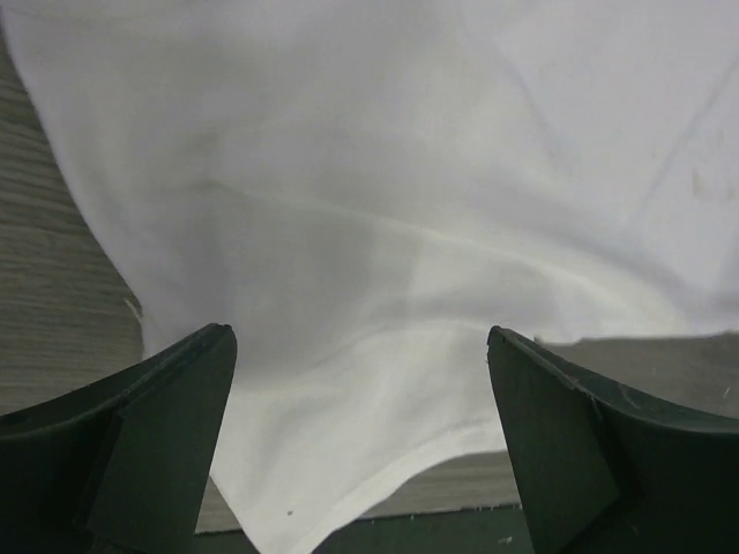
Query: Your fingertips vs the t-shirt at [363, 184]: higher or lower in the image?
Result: Lower
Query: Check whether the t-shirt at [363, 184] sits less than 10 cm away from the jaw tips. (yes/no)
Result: Yes
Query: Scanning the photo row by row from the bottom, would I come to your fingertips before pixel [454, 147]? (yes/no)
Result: Yes
